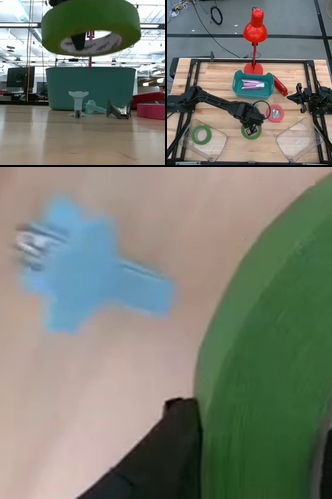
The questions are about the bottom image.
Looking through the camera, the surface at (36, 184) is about 0.202 m away.
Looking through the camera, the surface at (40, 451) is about 0.225 m away.
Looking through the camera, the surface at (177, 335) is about 0.215 m away.
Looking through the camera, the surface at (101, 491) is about 0.070 m away.
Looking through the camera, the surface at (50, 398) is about 0.220 m away.
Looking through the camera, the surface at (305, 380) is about 0.085 m away.
